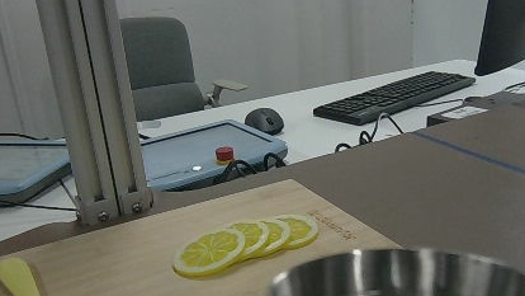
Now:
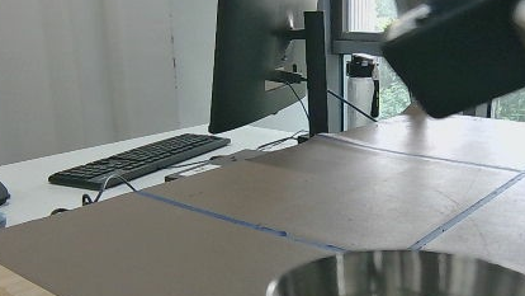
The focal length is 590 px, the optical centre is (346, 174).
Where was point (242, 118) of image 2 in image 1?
[507, 59]
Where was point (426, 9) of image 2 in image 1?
out of view
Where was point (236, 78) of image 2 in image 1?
[507, 17]
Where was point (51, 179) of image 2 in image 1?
[315, 112]
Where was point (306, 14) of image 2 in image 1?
out of view
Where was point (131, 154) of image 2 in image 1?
[383, 90]
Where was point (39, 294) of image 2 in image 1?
[363, 228]
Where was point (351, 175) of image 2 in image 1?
out of view
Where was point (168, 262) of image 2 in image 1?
[465, 208]
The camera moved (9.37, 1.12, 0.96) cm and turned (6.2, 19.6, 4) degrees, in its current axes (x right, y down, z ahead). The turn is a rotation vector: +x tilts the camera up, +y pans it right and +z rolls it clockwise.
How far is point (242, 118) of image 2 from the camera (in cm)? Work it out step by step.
In image 1: (507, 59)
Lens distortion: small
With the camera's turn undone = (507, 59) rotated by (-6.2, -19.6, -4) degrees = (295, 124)
Disparity in x = 295 - 242 = 53 px
Pixels from centre = 295 - 346 = -51 px
Depth = (focal length * move right - pixels from centre * move ahead) / disparity = (590 * 9.37 - (-51) * 0.96) / 53 = (5528.3 - (-48.96)) / 53 = 5577.26 / 53 = 105.2 cm
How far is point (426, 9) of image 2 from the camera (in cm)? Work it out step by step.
In image 1: out of view, so can't triangulate
Depth ≈ 11.3 cm
